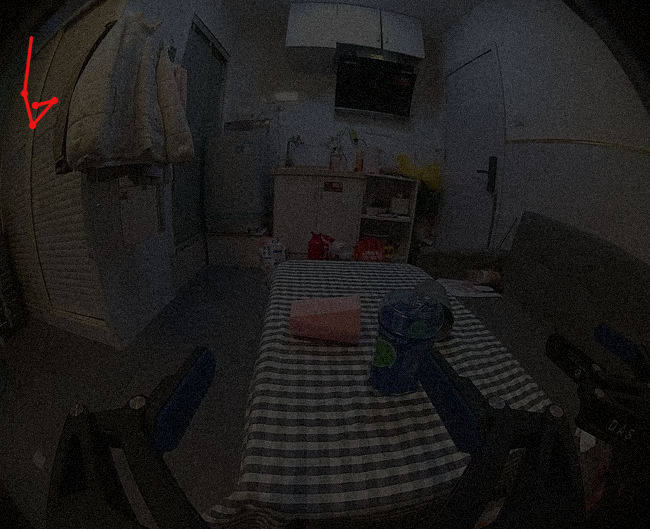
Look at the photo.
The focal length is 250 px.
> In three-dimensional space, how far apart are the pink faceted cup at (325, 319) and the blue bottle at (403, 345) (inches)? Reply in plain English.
Roughly 4.9 in in a straight line.
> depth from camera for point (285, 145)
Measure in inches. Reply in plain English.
About 81.2 in.
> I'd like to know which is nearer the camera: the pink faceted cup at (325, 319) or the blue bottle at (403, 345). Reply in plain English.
The blue bottle is nearer the lens.
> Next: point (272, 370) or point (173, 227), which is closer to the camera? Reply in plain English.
The nearer one is point (272, 370).
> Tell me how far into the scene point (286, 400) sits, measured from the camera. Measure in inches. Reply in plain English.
Around 9.7 in.
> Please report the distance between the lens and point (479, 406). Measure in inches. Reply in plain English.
I'd say 2.4 in.
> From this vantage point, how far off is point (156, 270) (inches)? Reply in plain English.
I'd estimate 48.4 in.
